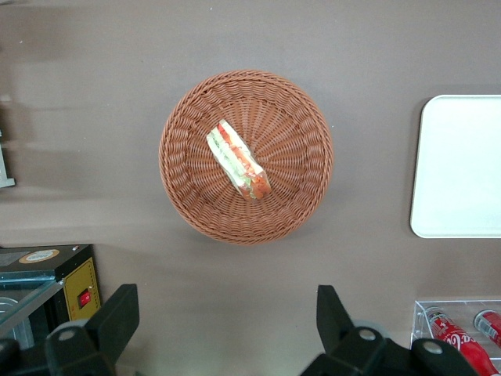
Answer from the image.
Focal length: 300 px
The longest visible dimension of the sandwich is 14.2 centimetres.
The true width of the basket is 29.3 centimetres.
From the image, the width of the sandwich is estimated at 4.6 centimetres.
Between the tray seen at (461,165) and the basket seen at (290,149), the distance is 32.0 centimetres.
